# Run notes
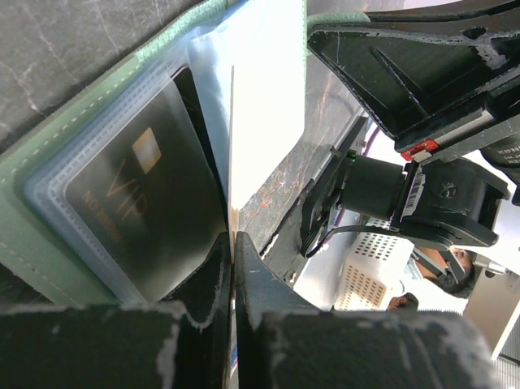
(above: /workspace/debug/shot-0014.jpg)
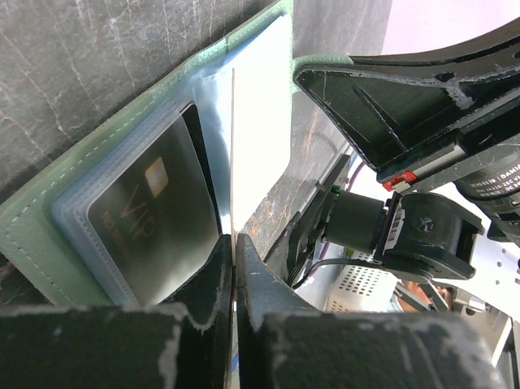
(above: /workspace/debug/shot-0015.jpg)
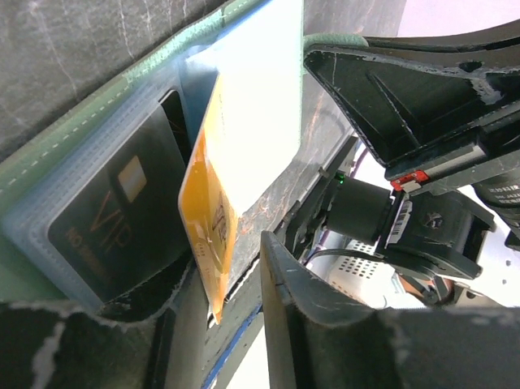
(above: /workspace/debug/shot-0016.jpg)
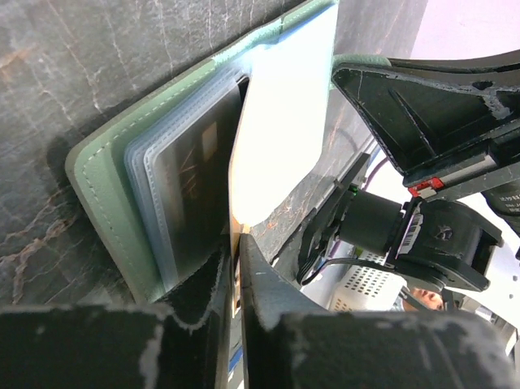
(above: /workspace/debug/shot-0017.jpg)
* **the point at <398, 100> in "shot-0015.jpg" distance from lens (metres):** 0.204
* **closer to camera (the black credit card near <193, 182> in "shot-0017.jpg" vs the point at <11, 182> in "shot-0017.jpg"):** point at <11, 182> in "shot-0017.jpg"
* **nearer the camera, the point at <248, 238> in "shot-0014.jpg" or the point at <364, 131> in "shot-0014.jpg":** point at <248, 238> in "shot-0014.jpg"
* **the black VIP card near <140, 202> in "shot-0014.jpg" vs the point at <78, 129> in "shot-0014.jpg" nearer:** point at <78, 129> in "shot-0014.jpg"
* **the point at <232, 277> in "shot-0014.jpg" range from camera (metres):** 0.100
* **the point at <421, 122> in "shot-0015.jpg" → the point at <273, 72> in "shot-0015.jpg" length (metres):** 0.097
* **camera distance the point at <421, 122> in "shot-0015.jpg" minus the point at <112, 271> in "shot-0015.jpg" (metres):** 0.108
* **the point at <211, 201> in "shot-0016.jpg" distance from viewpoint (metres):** 0.107
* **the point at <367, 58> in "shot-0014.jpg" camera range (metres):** 0.194
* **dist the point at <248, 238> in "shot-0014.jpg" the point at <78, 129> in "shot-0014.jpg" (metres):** 0.072
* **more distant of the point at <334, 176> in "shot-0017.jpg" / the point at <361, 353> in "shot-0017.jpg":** point at <334, 176> in "shot-0017.jpg"
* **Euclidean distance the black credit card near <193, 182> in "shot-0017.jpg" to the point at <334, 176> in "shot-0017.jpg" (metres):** 0.261
